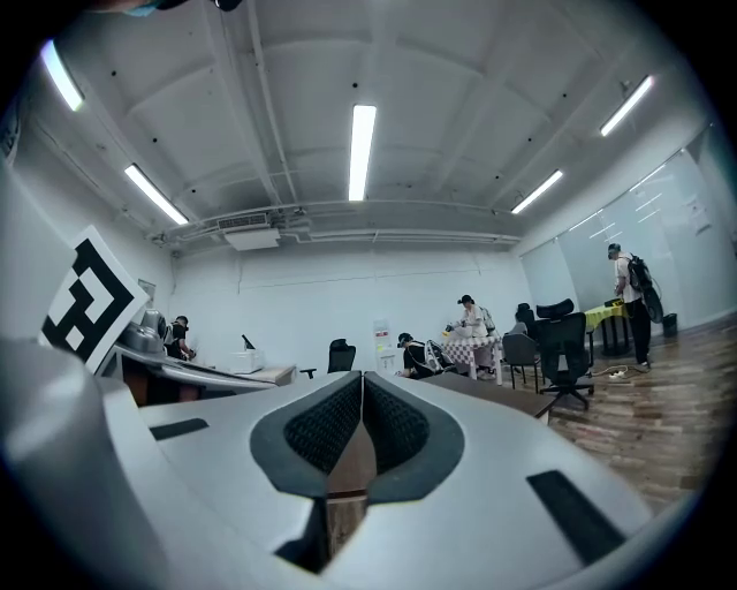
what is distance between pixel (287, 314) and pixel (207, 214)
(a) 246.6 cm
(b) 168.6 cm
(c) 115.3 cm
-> a
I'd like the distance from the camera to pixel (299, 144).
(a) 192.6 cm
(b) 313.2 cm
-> a
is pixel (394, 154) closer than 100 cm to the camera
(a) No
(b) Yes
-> a
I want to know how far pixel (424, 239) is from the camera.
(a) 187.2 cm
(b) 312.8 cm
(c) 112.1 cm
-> b
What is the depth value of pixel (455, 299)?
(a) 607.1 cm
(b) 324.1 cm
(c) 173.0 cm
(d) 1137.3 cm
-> b
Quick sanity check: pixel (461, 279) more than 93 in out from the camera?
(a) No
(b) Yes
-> b
